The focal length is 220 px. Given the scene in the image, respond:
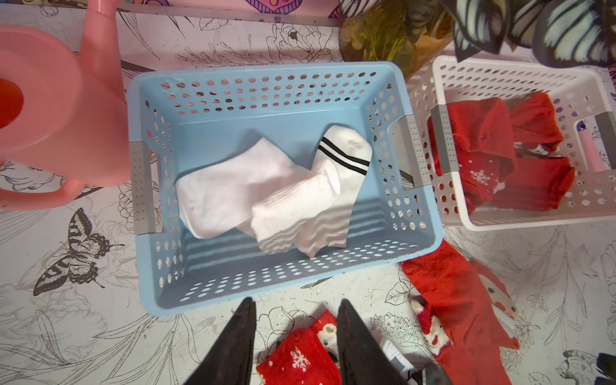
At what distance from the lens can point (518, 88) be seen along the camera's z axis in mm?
350

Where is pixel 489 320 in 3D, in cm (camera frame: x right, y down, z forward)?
(24.7, 15.9, 27.7)

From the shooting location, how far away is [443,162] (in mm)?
258

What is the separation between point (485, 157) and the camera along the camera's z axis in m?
0.30

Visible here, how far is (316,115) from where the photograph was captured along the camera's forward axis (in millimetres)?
319

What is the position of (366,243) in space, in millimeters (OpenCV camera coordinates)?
(93, 69, 289)

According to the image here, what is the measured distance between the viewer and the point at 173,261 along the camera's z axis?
0.22 meters

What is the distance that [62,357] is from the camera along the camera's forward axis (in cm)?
22.4

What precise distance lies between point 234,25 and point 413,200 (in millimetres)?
345

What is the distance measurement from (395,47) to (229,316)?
404 mm

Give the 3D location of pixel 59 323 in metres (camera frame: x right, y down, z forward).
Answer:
(-0.253, 0.135, 0.229)

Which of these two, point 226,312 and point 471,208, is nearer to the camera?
point 226,312

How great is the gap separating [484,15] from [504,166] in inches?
9.28

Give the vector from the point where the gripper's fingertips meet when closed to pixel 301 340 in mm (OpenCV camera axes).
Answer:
(5, 114, 154)

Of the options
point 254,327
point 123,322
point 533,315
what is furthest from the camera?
point 533,315

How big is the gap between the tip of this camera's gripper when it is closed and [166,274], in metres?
0.17

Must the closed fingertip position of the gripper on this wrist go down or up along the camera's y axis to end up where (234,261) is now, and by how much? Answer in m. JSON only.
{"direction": "down", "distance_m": 0.033}

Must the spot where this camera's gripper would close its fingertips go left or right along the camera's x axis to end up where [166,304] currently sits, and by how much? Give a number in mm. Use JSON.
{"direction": "left", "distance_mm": 110}

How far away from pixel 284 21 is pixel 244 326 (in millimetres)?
406

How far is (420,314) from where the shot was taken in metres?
0.29

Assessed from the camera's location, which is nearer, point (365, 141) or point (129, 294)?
point (129, 294)

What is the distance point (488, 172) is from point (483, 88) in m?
0.14

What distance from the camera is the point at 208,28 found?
319 mm

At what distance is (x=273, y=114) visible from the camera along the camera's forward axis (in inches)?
12.09

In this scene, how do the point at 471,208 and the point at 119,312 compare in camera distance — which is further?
the point at 471,208

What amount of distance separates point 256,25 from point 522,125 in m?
0.45

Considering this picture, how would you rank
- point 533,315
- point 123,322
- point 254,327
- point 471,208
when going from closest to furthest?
point 254,327
point 123,322
point 471,208
point 533,315
